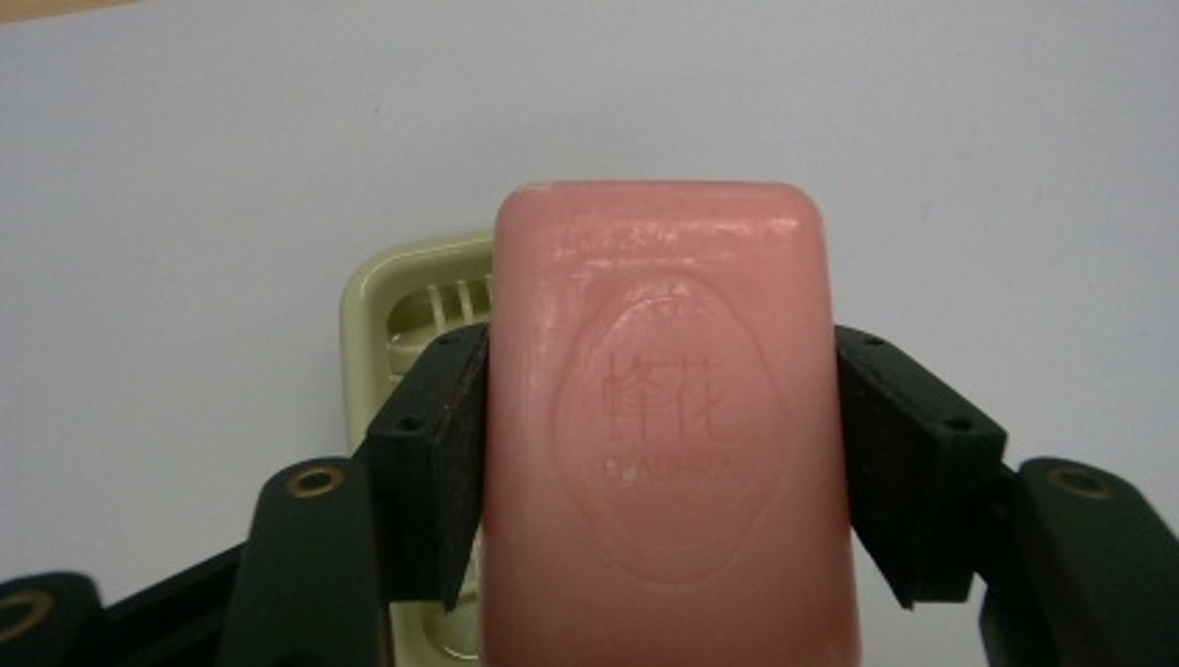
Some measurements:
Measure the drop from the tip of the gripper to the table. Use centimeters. About 7.7 centimetres
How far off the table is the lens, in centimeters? About 18.4 centimetres
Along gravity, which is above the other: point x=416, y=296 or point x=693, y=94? Point x=416, y=296
